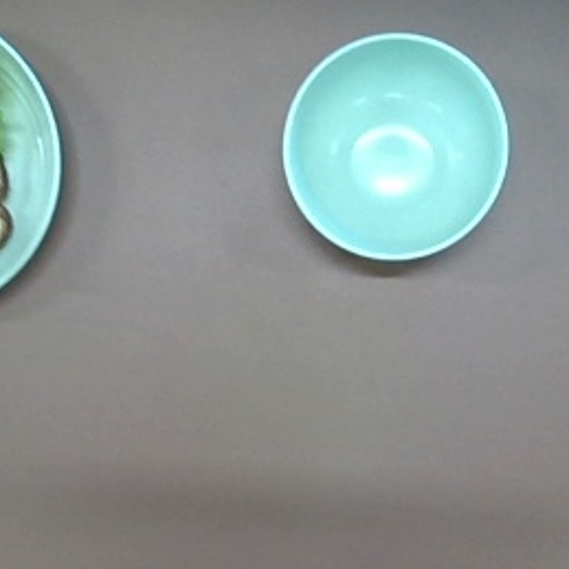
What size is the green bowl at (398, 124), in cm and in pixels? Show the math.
True size ≈ 13.9 cm
Edge pixels: (396, 34), (396, 260)
Size in the image = 260 − 34 = 226 px
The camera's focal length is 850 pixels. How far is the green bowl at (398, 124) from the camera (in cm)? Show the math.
Distance from the camera = focal length × true size ÷ size in the image = 850 × 13.9 ÷ 226 = 52.3 cm
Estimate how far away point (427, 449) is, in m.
0.577
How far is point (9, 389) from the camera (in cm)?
58.2
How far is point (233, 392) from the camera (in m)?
0.578
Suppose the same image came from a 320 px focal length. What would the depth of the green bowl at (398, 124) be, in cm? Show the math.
Distance from the camera = focal length × true size ÷ size in the image = 320 × 13.9 ÷ 226 = 19.7 cm
